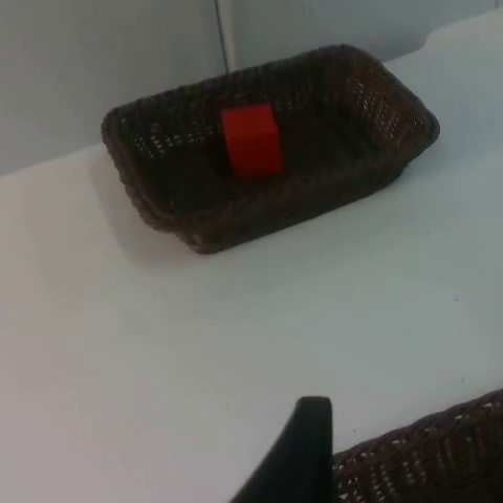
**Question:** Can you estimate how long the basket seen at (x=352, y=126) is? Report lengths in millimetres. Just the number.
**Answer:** 295

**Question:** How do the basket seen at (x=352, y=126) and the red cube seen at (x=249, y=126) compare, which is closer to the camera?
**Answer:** red cube

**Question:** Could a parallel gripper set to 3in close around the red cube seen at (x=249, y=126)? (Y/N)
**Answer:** Y.

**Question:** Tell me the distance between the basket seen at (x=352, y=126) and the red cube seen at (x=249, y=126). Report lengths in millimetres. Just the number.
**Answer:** 138

